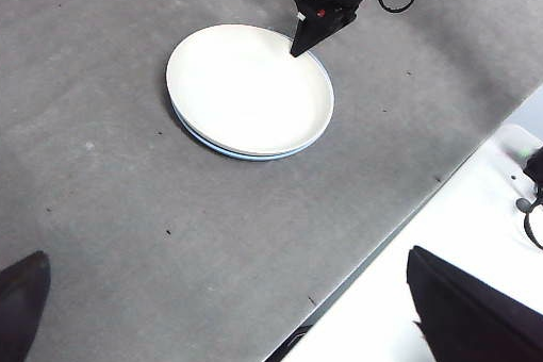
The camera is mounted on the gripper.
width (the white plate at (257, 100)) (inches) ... 8.0
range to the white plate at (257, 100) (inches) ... 23.0
